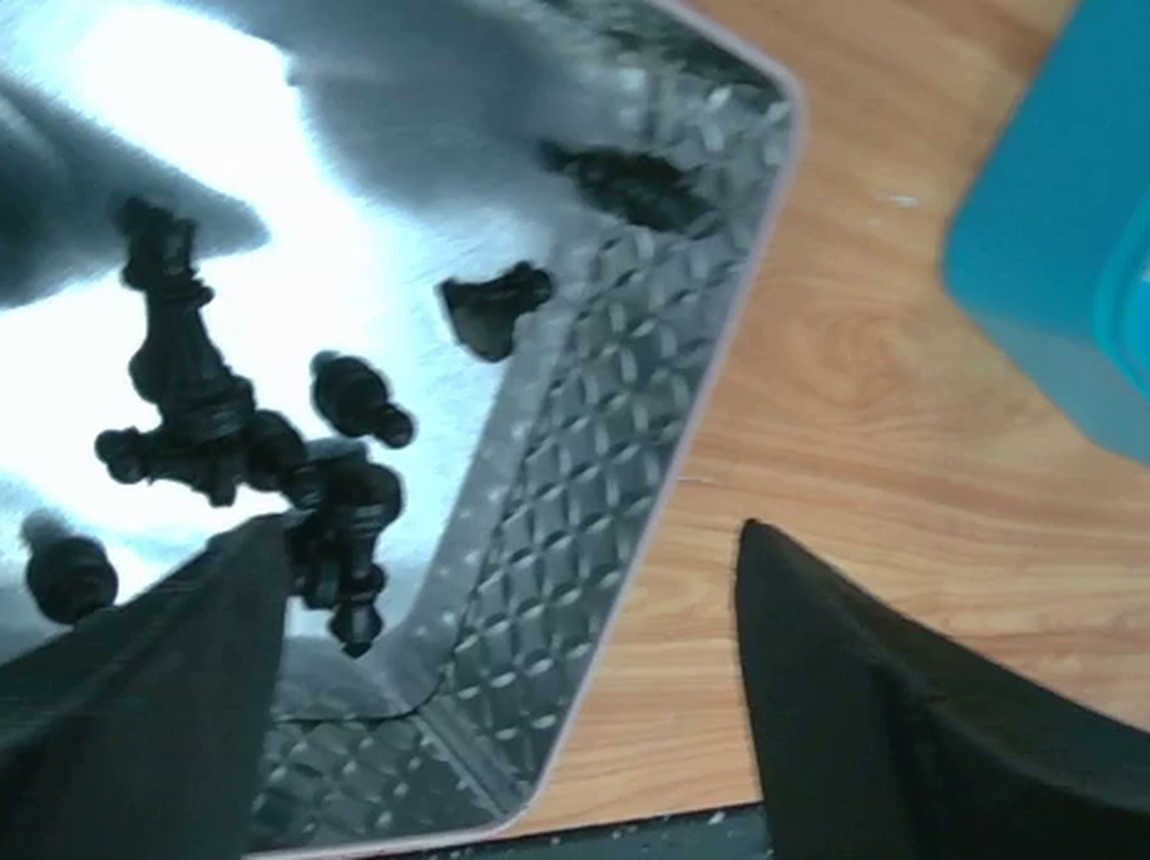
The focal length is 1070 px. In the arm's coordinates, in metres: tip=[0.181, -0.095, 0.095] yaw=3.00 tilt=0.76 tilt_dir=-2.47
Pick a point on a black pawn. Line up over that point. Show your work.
Black pawn: pixel (349, 394)
Where the gripper would land: (277, 359)
Offset right in the image: about 0.013 m
Offset up in the image: about -0.008 m
Image right, in the arm's axes = (cos(yaw), sin(yaw)) = (cos(3.00), sin(3.00)) = (-0.990, 0.141)
Image up, in the arm's axes = (-sin(yaw), cos(yaw)) = (-0.141, -0.990)
Move = offset right * image right + offset up * image up = 0.013 * (-0.990, 0.141) + (-0.008) * (-0.141, -0.990) = (-0.012, 0.010) m
New position = tip + move = (0.181, -0.095) + (-0.012, 0.010) = (0.169, -0.085) m
Distance to move = sqrt((-0.012)^2 + 0.010^2) = 0.016 m
Already lined up (within 0.02 m)? 0.016 < 0.02, so yes
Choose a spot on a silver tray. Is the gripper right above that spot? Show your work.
Silver tray: pixel (50, 6)
Where the gripper would land: (277, 359)
Offset right in the image: about -0.036 m
Offset up in the image: about 0.068 m
Image right, in the arm's axes = (cos(yaw), sin(yaw)) = (cos(3.00), sin(3.00)) = (-0.990, 0.141)
Image up, in the arm's axes = (-sin(yaw), cos(yaw)) = (-0.141, -0.990)
Move = offset right * image right + offset up * image up = -0.036 * (-0.990, 0.141) + 0.068 * (-0.141, -0.990) = (0.026, -0.072) m
New position = tip + move = (0.181, -0.095) + (0.026, -0.072) = (0.207, -0.167) m
Distance to move = sqrt(0.026^2 + (-0.072)^2) = 0.077 m
Lined up (within 0.02 m)? 0.077 >= 0.02, so no
